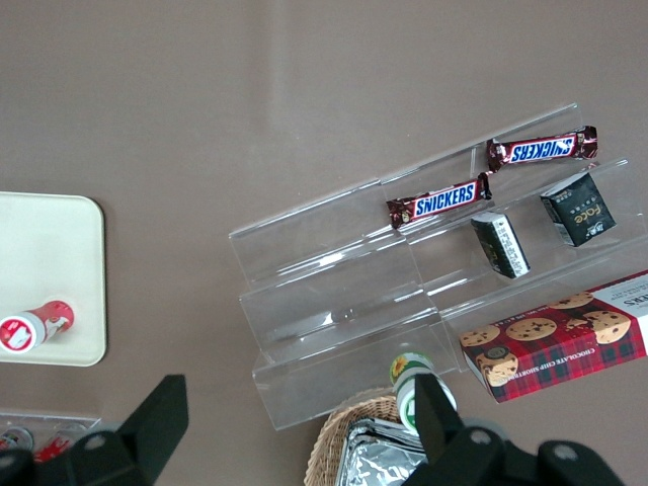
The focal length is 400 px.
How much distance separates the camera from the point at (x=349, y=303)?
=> About 578 millimetres
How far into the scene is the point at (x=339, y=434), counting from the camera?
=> About 598 millimetres
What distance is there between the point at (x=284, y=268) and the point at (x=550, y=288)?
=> About 365 millimetres
